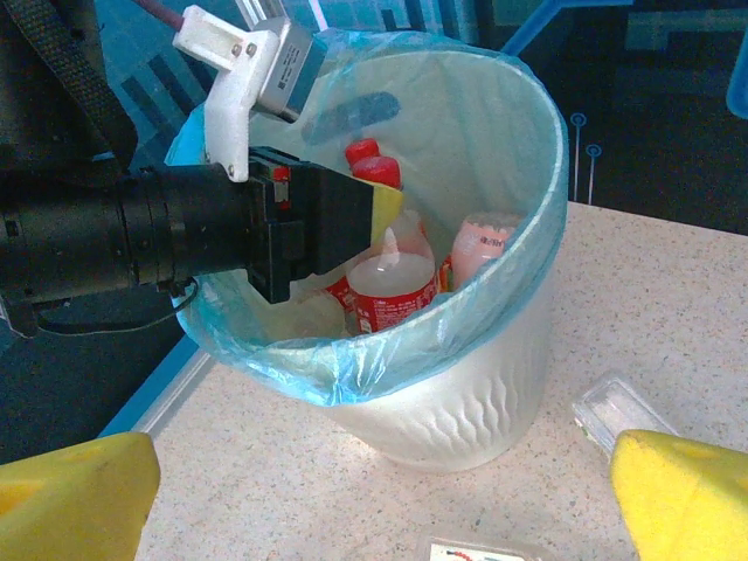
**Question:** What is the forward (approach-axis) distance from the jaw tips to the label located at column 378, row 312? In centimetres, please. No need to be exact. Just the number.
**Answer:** 20

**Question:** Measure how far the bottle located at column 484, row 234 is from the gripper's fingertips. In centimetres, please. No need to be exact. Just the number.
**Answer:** 26

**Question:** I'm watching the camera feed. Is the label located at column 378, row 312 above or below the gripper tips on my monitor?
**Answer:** Above.

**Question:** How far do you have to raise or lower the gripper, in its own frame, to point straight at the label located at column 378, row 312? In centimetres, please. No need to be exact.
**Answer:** down by 8

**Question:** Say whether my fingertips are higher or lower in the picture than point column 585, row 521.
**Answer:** Higher.

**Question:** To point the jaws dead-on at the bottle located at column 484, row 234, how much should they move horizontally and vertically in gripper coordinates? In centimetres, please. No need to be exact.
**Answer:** right by 8 and down by 4

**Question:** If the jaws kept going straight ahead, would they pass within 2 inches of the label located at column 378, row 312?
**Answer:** No.

